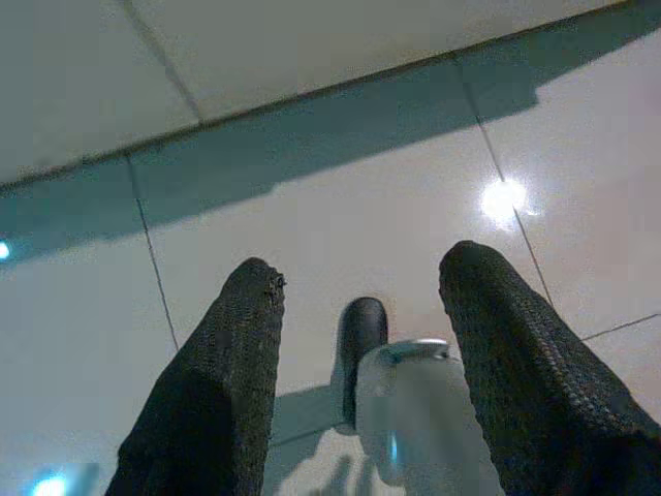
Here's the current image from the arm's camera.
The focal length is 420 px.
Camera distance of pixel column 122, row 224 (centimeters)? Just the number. 65.7
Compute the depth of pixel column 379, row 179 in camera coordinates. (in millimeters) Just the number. 665
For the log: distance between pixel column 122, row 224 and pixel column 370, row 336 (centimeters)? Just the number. 42.0
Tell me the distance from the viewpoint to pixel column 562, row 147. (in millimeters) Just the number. 676
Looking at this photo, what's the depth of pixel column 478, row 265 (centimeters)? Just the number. 9.0
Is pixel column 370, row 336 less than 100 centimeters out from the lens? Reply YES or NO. YES
